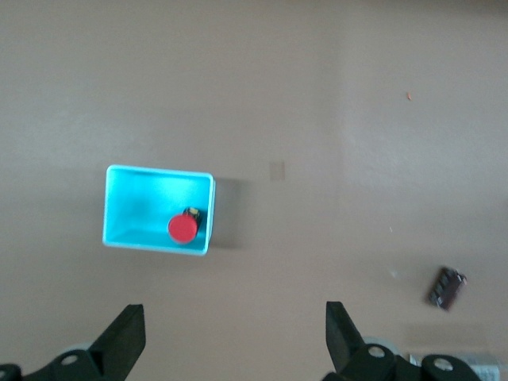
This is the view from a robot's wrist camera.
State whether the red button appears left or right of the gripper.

left

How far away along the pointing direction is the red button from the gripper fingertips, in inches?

9.5

